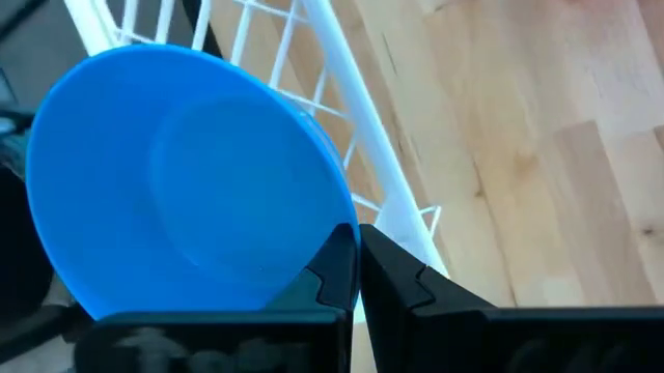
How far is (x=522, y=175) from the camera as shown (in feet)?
0.889

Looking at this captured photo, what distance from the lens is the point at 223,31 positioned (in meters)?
0.334

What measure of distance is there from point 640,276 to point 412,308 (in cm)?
29.9

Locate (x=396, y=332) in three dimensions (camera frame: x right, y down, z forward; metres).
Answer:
(0.014, 0.031, 0.070)

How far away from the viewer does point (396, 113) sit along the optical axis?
0.295m

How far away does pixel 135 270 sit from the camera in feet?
0.460

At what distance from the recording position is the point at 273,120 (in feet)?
0.415

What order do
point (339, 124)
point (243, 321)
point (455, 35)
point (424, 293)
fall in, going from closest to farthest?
point (243, 321) → point (424, 293) → point (455, 35) → point (339, 124)

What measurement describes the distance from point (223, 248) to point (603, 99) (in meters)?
0.280

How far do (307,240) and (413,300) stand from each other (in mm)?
81

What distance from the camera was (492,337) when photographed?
39mm

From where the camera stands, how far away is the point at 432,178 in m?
0.294

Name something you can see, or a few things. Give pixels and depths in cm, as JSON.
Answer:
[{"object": "blue mini bowl", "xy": [176, 176], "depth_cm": 14.2}]

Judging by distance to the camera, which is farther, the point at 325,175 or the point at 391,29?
the point at 391,29

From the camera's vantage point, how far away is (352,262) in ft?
0.262

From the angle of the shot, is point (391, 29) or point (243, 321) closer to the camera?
point (243, 321)

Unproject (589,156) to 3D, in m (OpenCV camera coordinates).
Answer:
(0.196, -0.021, 0.254)

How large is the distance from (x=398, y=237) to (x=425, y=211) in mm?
146
